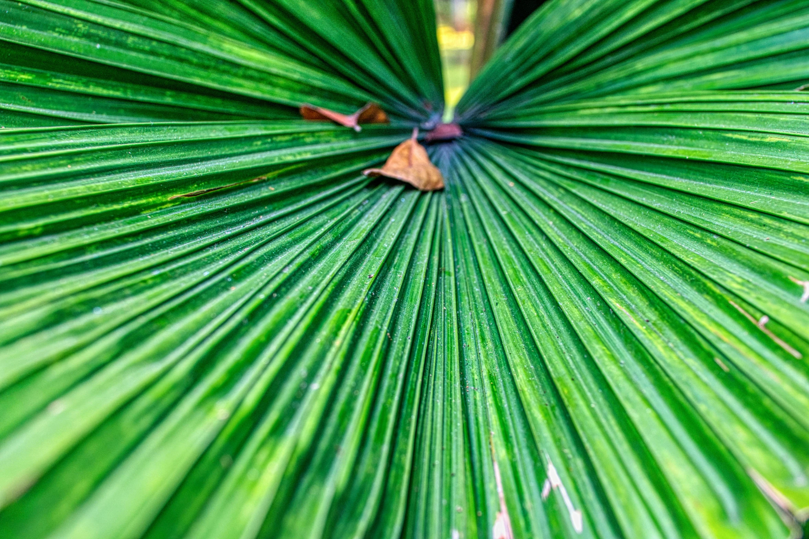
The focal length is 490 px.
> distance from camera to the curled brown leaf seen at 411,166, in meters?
About 0.256 m from the camera.
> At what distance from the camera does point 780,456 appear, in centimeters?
About 14.4 cm.
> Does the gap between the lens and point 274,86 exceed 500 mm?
No
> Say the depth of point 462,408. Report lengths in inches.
I'd estimate 7.1 in.
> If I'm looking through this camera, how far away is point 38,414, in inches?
Maybe 5.2 in.
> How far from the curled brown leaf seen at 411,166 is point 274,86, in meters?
About 0.079 m apart.
